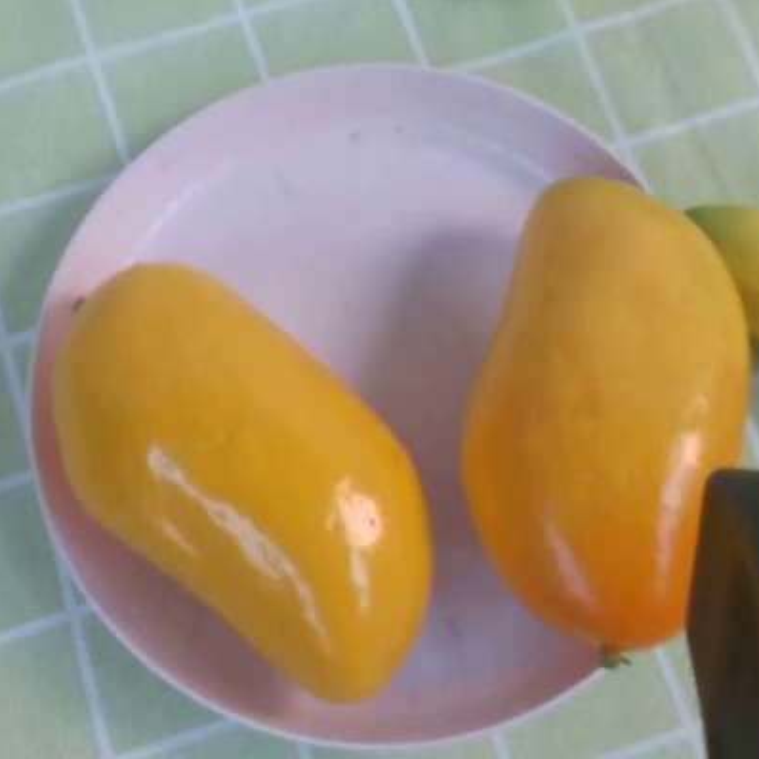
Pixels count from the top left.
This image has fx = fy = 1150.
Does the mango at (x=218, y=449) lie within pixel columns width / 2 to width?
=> No
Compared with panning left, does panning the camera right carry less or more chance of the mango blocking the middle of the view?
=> Less
